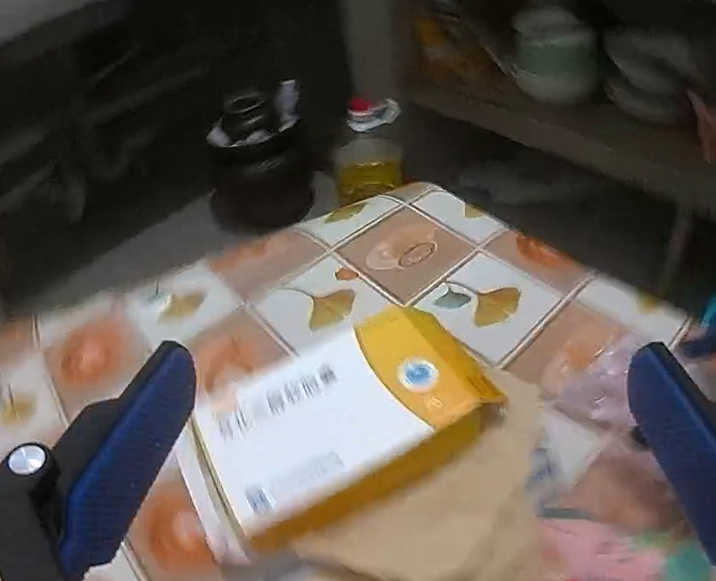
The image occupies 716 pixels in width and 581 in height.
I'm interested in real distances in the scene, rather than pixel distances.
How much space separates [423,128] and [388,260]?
779 mm

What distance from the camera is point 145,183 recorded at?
4.521ft

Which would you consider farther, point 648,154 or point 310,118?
point 310,118

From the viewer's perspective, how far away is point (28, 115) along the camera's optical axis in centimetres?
115.3

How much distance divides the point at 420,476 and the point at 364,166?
0.972m

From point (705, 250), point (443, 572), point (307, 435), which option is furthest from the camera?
point (705, 250)

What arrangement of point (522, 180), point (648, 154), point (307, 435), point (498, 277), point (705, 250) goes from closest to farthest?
point (307, 435) → point (498, 277) → point (648, 154) → point (705, 250) → point (522, 180)

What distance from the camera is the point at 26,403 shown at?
1.303 feet

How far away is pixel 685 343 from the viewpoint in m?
0.333

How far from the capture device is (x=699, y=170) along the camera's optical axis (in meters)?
0.707

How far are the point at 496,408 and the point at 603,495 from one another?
0.136 m

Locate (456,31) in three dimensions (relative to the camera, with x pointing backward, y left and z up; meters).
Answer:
(-0.984, -0.197, 0.522)

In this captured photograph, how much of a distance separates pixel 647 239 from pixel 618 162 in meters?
0.394

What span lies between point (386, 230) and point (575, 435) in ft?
0.880

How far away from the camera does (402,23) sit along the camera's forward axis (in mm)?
971

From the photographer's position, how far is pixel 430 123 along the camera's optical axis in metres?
1.180

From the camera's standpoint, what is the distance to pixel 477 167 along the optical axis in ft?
4.441

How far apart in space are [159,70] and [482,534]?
1330 millimetres

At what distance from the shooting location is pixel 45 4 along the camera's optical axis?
2.334 feet

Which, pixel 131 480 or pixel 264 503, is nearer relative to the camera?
pixel 131 480

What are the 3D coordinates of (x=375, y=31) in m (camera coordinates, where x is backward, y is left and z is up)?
(-0.999, -0.030, 0.523)

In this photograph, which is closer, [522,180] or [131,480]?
[131,480]

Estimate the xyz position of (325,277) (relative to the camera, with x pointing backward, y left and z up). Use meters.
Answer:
(-0.477, 0.029, 0.012)
